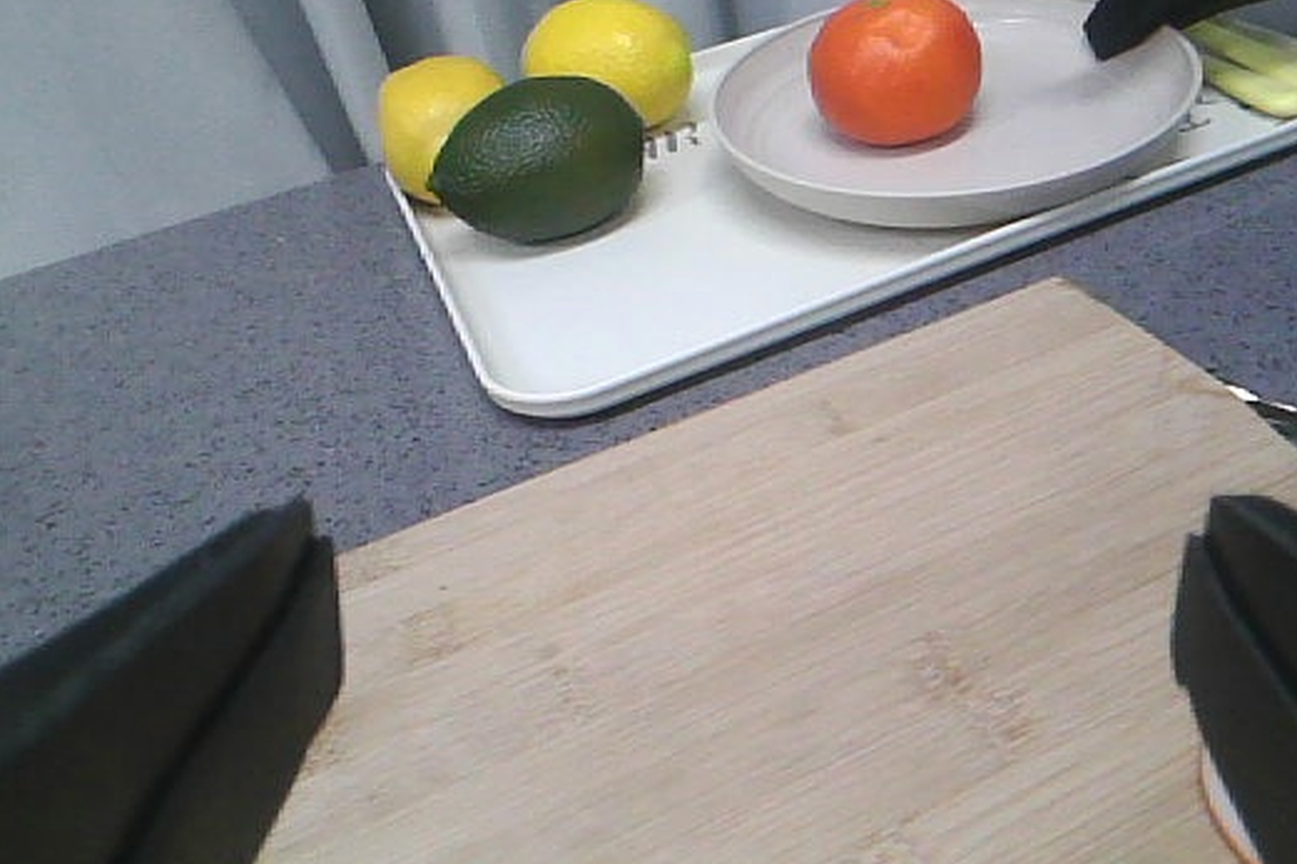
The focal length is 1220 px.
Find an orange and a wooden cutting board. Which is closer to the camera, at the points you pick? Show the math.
Orange: at (897, 58), depth ≈ 48.3 cm
Wooden cutting board: at (797, 668), depth ≈ 27.6 cm
Compare the depths: 27.6 < 48.3
Answer: wooden cutting board
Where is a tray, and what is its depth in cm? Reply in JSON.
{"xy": [715, 270], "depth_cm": 46.5}
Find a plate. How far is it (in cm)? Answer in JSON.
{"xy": [1064, 125], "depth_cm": 52.3}
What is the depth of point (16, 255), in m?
0.570
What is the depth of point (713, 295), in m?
0.449
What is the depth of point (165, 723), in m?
0.073
